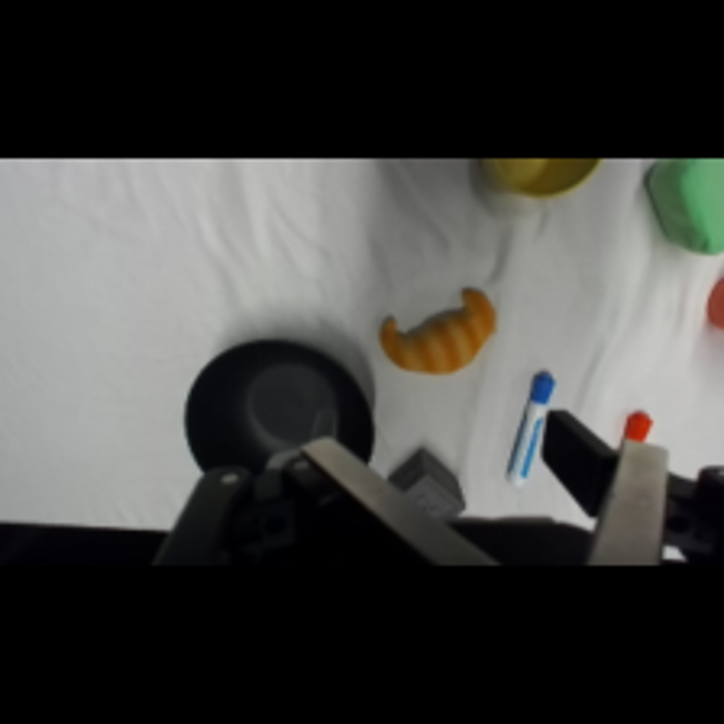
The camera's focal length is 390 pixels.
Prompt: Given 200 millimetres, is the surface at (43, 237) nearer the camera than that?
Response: no

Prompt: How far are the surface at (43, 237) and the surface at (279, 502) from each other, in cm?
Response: 41.8

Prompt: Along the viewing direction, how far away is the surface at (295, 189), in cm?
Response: 34.7

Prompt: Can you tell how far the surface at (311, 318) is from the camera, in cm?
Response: 38.4

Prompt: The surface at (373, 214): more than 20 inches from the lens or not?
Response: no

